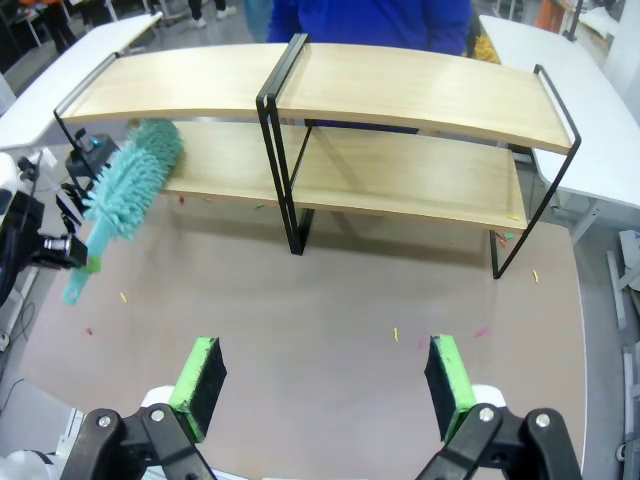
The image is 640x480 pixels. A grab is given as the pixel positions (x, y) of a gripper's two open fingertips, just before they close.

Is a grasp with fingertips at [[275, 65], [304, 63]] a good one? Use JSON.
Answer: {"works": true}

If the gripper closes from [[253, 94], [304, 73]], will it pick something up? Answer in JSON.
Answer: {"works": true}

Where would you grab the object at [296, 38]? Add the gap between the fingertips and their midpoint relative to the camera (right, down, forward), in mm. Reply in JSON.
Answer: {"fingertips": [[268, 63], [307, 73]], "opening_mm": 72, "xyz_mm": [-47, -259, 476]}

